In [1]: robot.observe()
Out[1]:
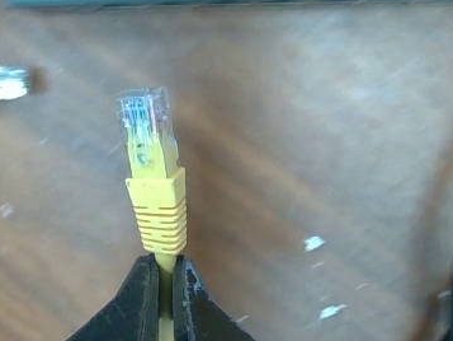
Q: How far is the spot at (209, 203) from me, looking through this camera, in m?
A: 0.166
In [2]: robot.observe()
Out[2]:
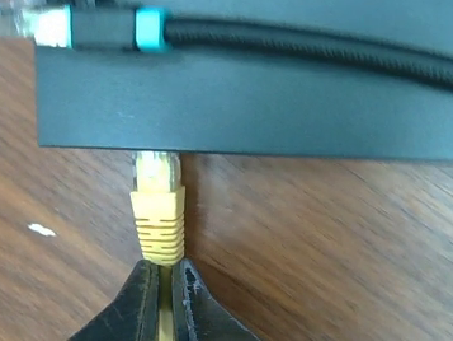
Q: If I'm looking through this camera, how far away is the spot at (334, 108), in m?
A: 0.111
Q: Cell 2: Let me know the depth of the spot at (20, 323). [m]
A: 0.164
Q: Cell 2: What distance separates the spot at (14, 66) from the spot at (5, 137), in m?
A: 0.022
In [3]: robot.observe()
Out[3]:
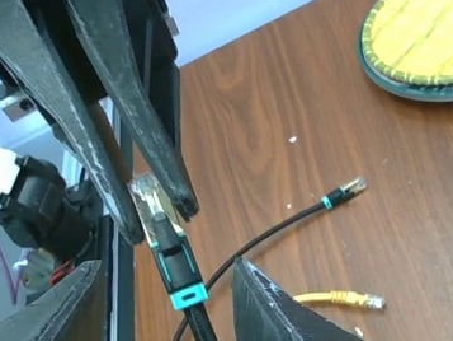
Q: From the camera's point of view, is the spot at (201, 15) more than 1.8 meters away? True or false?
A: false
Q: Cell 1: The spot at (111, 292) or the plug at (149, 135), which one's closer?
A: plug at (149, 135)
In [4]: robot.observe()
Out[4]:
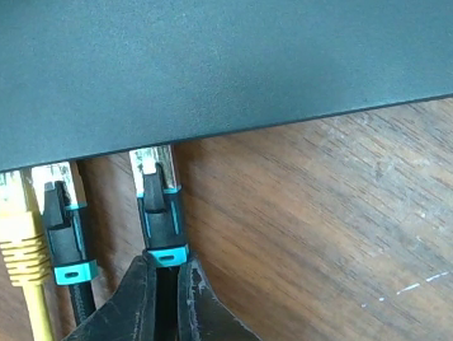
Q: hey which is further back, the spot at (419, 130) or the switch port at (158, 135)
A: spot at (419, 130)
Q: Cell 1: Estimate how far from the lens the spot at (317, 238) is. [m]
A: 0.168
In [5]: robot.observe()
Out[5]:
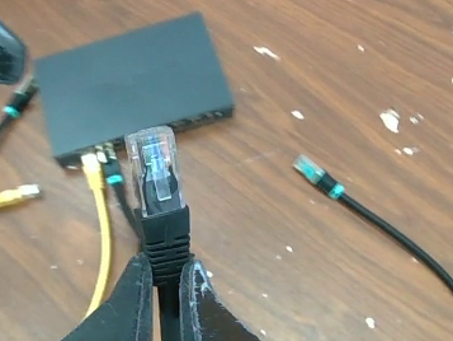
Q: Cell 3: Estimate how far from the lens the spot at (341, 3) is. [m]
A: 0.679
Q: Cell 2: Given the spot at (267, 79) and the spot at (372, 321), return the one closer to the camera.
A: spot at (267, 79)
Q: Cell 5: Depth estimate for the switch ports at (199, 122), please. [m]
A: 0.436
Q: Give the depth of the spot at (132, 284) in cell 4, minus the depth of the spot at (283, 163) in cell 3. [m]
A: -0.452
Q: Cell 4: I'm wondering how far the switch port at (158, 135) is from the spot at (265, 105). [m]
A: 0.027
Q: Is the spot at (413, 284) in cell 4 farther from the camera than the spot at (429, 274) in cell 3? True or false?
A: false
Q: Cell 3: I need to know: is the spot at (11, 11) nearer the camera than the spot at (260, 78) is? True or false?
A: true
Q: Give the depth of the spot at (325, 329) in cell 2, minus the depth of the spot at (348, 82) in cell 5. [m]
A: -0.322
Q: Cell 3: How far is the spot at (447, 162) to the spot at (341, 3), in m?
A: 0.290
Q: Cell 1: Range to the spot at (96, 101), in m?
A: 0.160
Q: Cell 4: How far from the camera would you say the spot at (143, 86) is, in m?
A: 0.124
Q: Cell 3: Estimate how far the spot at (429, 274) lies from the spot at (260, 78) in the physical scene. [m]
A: 0.337
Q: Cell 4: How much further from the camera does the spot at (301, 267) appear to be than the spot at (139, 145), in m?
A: 0.025
